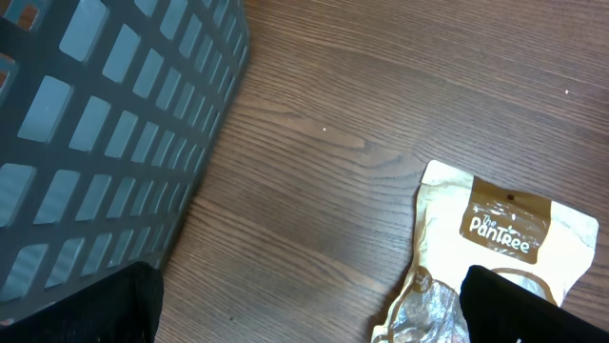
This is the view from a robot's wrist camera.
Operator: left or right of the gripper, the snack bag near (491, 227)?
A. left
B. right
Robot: B
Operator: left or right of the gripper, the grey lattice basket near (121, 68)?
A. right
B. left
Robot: B
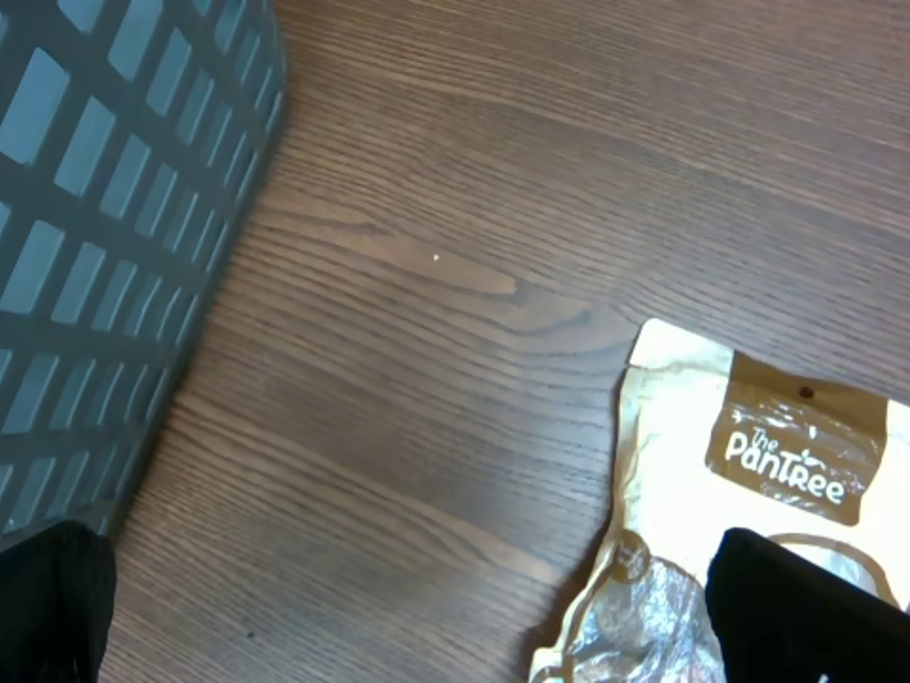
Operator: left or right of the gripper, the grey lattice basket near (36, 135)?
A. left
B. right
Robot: A
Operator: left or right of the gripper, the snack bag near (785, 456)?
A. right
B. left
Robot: A
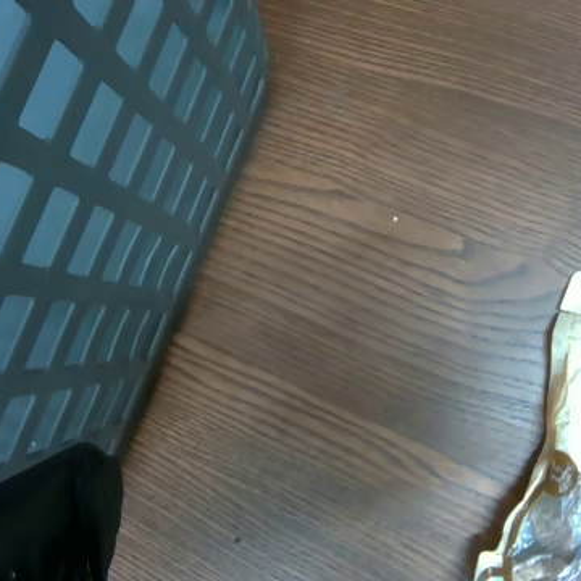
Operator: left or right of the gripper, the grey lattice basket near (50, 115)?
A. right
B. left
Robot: B
